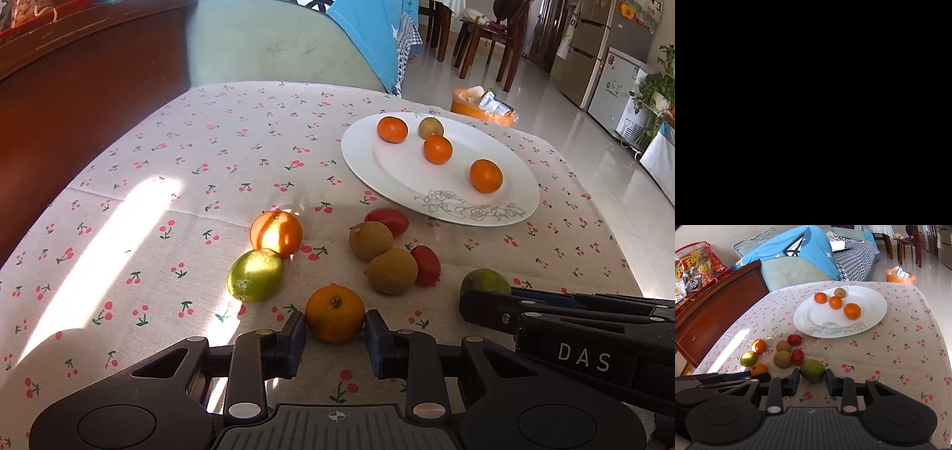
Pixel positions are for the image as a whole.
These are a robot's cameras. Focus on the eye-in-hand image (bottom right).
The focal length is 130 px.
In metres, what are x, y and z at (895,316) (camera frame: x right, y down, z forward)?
(0.164, -0.048, 0.210)

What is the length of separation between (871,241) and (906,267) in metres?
0.62

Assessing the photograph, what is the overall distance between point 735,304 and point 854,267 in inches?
24.12

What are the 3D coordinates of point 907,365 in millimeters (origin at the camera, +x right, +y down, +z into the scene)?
(131, 33, 139)

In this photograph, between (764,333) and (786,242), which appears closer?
(764,333)

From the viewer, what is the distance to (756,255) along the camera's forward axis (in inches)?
17.05

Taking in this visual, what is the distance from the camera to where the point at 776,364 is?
0.655 ft

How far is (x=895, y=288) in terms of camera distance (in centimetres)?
28.2

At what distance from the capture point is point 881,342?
181mm

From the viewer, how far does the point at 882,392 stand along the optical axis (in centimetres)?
7.1

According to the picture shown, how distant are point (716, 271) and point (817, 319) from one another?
1.946 ft

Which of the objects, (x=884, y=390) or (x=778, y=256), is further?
(x=778, y=256)

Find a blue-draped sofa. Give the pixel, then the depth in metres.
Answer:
(796, 259), 0.385 metres

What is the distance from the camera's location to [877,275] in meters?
1.19

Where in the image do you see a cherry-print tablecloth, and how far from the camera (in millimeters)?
[891, 356], 158 millimeters

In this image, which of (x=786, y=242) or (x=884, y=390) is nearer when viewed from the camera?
(x=884, y=390)

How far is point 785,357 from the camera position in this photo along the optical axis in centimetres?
19.6

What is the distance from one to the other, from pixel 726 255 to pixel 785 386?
0.98 metres

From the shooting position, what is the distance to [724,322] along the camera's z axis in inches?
15.35
